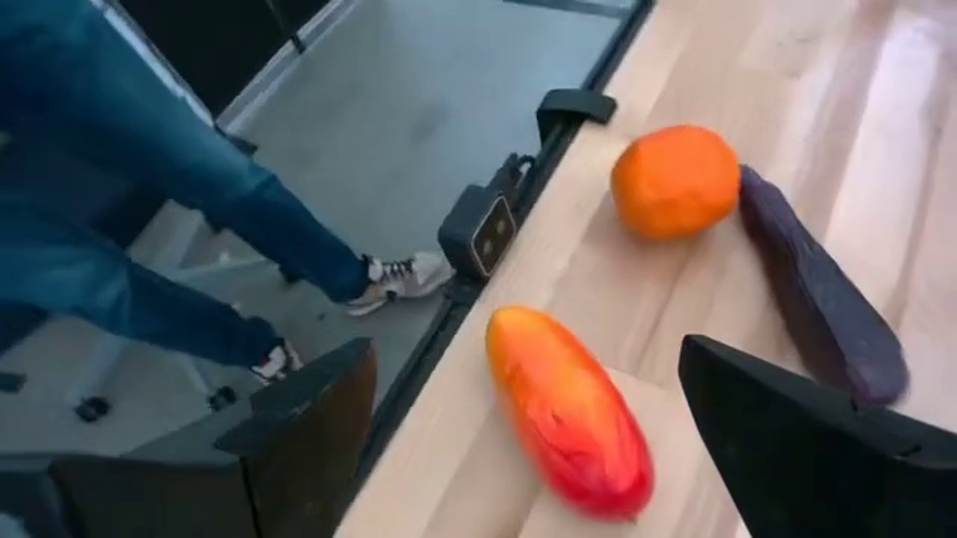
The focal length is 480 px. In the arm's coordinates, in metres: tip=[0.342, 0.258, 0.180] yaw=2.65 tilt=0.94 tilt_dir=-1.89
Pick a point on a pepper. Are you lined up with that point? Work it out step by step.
Pepper: pixel (568, 411)
Where the gripper would land if lowered straight down: (568, 464)
Offset right in the picture ≈ 0.002 m
Offset up in the picture ≈ 0.022 m
Picture right, in the arm's axes = (cos(yaw), sin(yaw)) = (cos(2.65), sin(2.65)) = (-0.882, 0.472)
Picture up, in the arm's axes = (-sin(yaw), cos(yaw)) = (-0.472, -0.882)
Move = offset right · picture right + offset up · picture up = 0.002 · (-0.882, 0.472) + 0.022 · (-0.472, -0.882) = (-0.012, -0.018) m
New position = tip + move = (0.342, 0.258) + (-0.012, -0.018) = (0.330, 0.240) m
Length of the move = √((-0.012)² + (-0.018)²) = 0.022 m
Lined up (within 0.02 m)? 0.022 ≥ 0.02, so no
